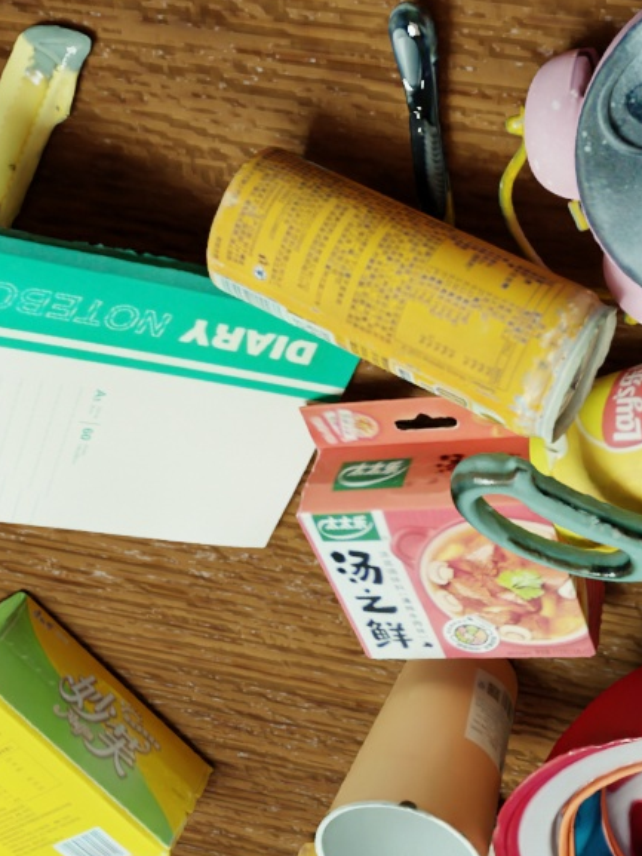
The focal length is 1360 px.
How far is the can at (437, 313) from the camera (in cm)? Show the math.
Edge pixels: (218, 203), (594, 381)
Real size ≈ 15.3 cm
Apparent size = √((594 − 218)² + (381 − 203)²) = 416 px
Distance = focal length × real size ÷ apparent size = 1360 × 15.3 ÷ 416 = 50.0 cm
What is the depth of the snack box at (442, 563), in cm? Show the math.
Edge pixels: (329, 582), (601, 584)
Real size ≈ 11.9 cm
Apparent size = √((601 − 329)² + (584 − 582)²) = 272 px
Distance = focal length × real size ÷ apparent size = 1360 × 11.9 ÷ 272 = 59.5 cm
